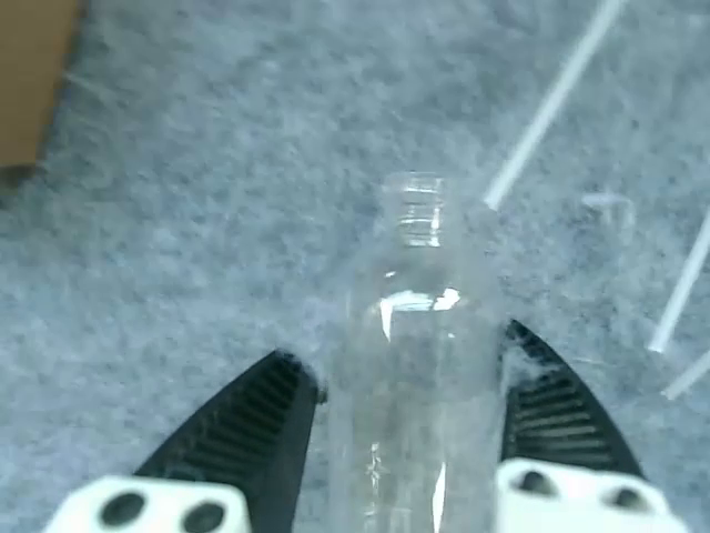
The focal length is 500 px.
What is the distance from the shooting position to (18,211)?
0.455ft

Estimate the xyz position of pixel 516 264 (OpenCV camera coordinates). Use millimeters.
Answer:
(45, 0, 138)

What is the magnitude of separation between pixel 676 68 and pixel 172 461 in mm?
141

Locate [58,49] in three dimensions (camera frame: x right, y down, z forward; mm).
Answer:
(-71, -52, 120)

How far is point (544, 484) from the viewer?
0.249 ft

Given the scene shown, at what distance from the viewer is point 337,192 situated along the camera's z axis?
0.134 meters

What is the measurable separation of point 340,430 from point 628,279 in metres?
0.092

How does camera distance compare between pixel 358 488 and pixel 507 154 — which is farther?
pixel 358 488

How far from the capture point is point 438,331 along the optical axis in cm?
13.9

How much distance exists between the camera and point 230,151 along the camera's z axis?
0.132m

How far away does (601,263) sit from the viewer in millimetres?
137

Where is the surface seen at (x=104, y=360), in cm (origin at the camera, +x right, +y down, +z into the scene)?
(-7.5, 2.8, 15.0)

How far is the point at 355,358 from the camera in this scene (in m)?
0.143

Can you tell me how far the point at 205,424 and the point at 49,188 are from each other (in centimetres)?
8.7

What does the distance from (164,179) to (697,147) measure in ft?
0.454

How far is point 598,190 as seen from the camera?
0.431 ft

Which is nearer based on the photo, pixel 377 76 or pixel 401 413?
pixel 377 76

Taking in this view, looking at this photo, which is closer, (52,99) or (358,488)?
(52,99)

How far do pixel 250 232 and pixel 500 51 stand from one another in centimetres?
7.9

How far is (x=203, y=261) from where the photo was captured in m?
0.141

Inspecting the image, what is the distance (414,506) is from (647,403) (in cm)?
7.5
